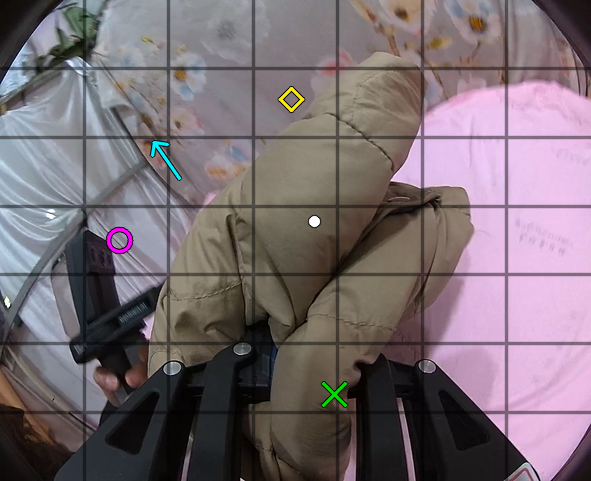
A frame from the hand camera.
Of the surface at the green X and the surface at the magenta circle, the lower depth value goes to the surface at the green X.
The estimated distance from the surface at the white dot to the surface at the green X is 4.9 centimetres.
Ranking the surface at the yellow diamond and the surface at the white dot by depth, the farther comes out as the surface at the yellow diamond.
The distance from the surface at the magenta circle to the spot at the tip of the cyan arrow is 39.8 centimetres.
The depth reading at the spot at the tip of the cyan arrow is 70.2 centimetres.
